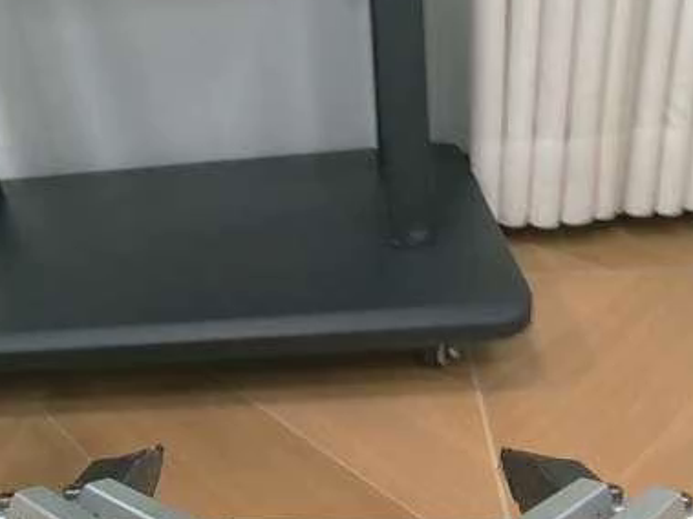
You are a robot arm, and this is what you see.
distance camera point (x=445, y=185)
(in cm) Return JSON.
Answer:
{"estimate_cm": 81.4}
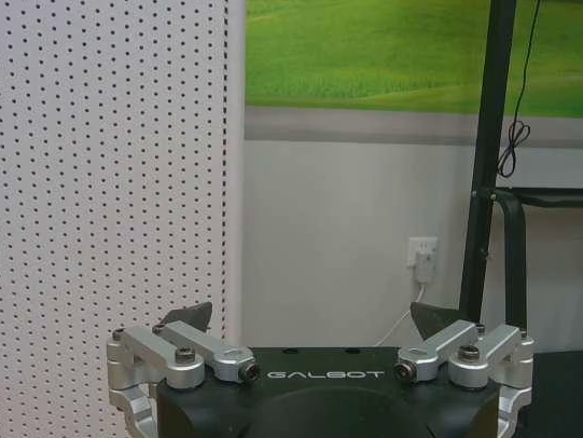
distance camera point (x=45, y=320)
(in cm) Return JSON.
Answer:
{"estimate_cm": 57.5}
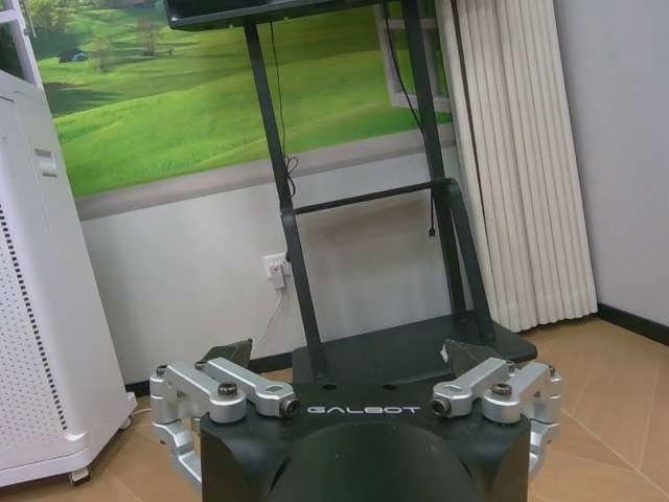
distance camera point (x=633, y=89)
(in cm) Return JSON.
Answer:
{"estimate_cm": 113.3}
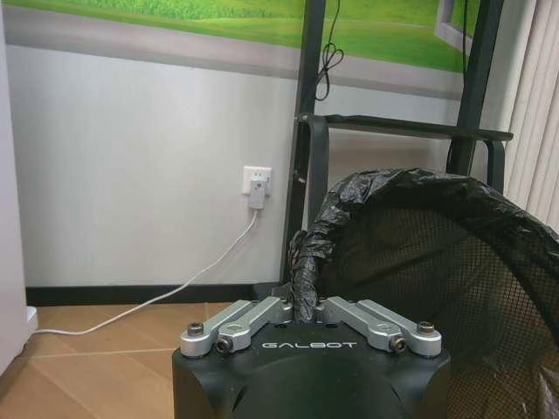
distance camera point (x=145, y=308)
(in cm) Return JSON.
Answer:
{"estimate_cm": 101.7}
